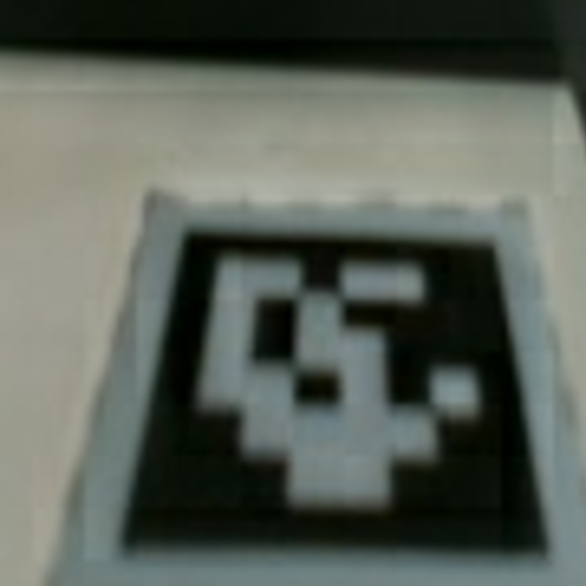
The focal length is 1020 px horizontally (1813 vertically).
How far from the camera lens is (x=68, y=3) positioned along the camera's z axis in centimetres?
8.2

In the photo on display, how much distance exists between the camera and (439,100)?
0.079 metres

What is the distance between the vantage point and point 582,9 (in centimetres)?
8.0

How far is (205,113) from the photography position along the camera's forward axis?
7.6 cm

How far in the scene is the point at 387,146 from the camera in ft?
0.243
